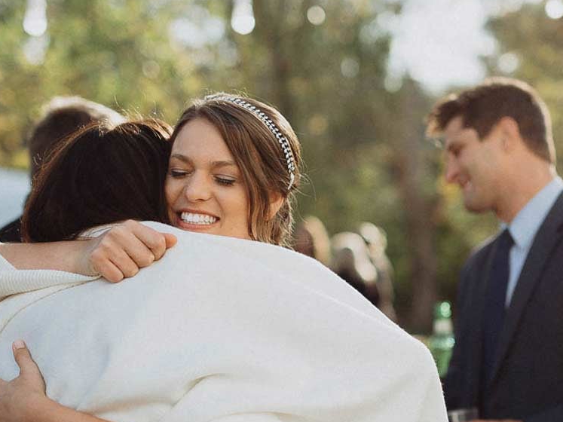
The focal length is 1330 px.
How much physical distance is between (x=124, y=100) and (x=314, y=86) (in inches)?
134

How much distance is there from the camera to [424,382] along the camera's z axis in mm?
2246

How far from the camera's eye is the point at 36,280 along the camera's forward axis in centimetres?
228

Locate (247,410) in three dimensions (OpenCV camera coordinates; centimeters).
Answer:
(-5, 32, 213)

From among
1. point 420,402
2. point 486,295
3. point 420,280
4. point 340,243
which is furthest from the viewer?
point 420,280

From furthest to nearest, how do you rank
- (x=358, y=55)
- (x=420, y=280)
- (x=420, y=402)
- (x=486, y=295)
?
(x=420, y=280)
(x=358, y=55)
(x=486, y=295)
(x=420, y=402)

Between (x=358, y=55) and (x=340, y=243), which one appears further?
(x=358, y=55)

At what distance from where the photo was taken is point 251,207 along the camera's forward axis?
8.34 feet

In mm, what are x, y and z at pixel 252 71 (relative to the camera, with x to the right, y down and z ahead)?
(-426, -2110, 20337)

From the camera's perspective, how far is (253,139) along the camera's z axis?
2521 millimetres

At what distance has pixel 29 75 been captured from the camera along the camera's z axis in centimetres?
2116

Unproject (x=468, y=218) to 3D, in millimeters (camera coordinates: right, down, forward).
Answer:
(3809, 161, 27036)

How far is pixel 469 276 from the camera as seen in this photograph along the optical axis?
4.27 meters

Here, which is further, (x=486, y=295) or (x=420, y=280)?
(x=420, y=280)

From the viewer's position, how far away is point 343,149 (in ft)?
84.7

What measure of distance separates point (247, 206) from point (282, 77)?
16.3 m

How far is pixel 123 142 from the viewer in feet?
8.29

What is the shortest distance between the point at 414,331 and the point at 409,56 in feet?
15.1

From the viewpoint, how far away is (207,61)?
846 inches

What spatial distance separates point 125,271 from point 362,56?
18693 mm

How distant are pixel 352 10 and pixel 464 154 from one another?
16.8 meters

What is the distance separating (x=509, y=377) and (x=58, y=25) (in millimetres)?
16423
